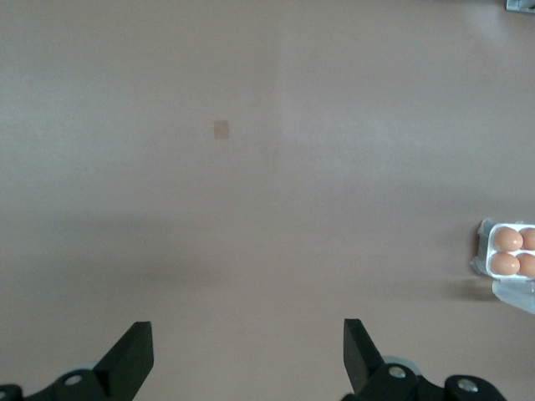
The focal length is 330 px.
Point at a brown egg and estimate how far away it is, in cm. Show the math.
Position in the image: (507, 240)
Edges: (508, 227), (508, 251)
Apparent span = 251 - 227 = 24 px
Real span ≈ 4.0 cm
Distance = focal length * real span / apparent span = 330 * 4.0 / 24 = 55.0 cm
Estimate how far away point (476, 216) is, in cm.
59.0
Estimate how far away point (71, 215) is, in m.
0.54
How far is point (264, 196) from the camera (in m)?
0.56
